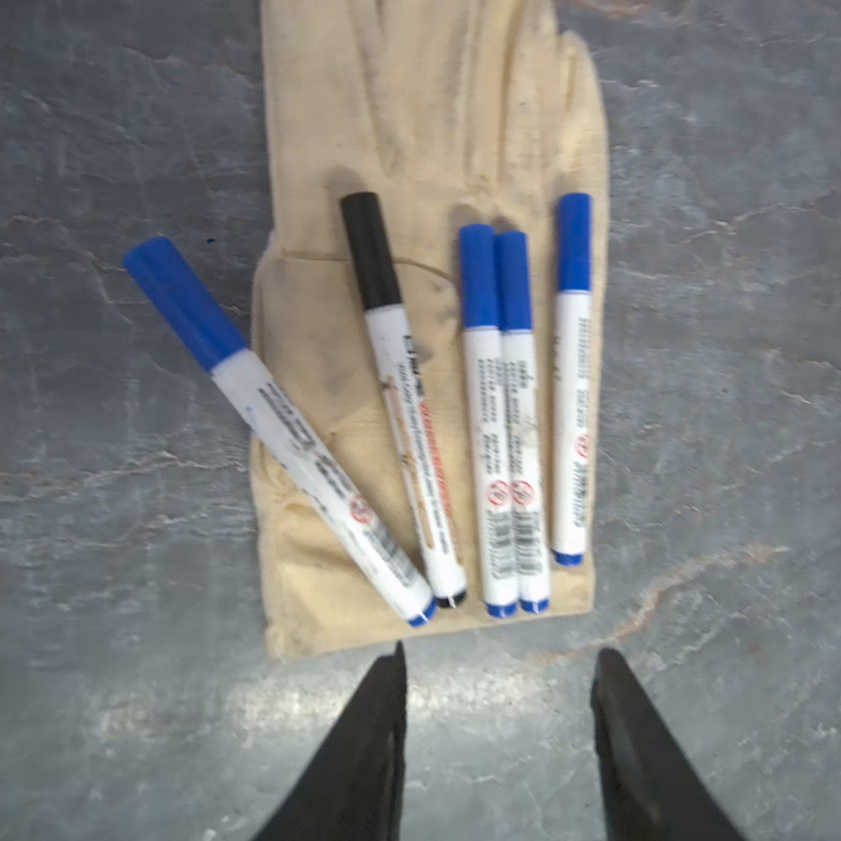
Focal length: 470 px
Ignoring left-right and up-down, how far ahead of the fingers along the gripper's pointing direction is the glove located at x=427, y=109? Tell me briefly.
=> 137mm forward.
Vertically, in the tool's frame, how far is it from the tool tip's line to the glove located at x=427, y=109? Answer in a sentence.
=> I'd say 103mm up.
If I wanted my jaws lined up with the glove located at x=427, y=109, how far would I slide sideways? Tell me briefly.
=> About 20mm left.
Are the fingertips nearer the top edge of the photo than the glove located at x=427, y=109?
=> No.
